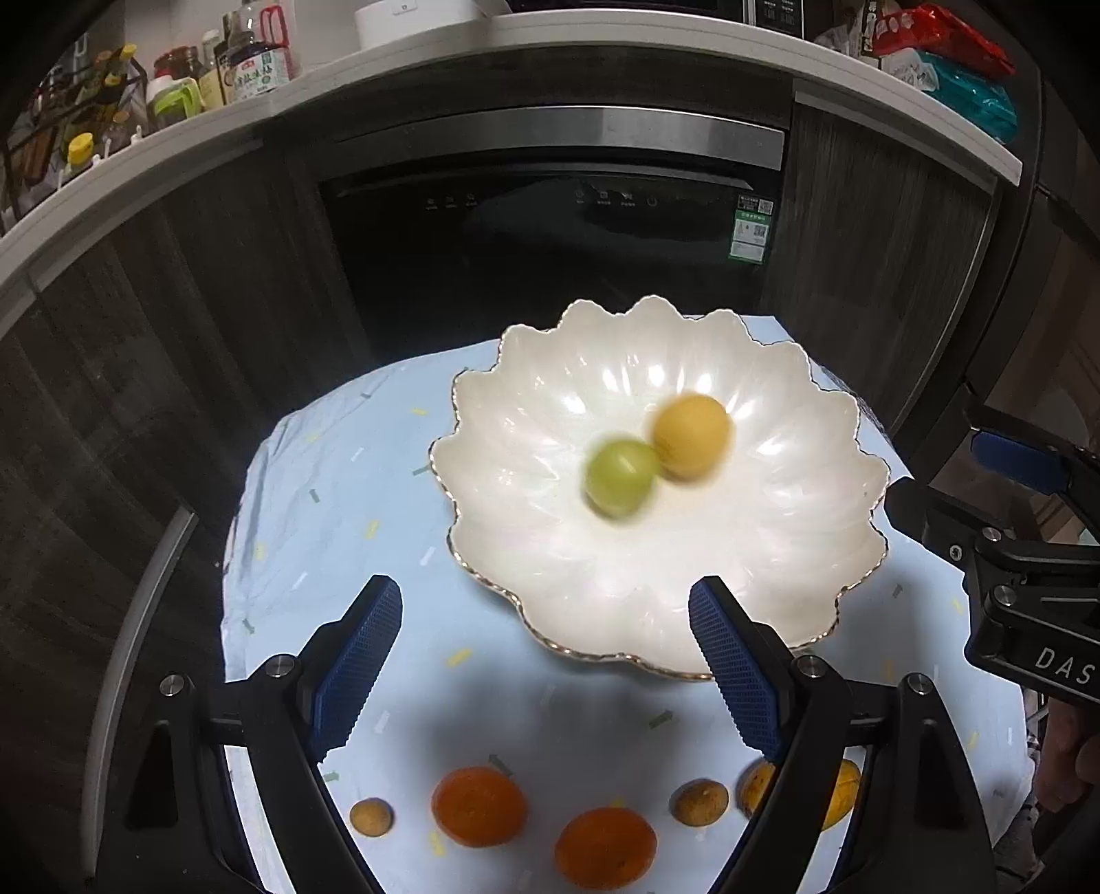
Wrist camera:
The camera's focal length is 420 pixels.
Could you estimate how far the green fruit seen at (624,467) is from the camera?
Roughly 9.7 inches.
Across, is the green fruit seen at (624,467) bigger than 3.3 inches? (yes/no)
no
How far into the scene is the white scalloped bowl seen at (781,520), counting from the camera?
Depth: 10.0 inches.
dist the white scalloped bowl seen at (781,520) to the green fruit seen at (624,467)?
Roughly 4.7 inches in a straight line.
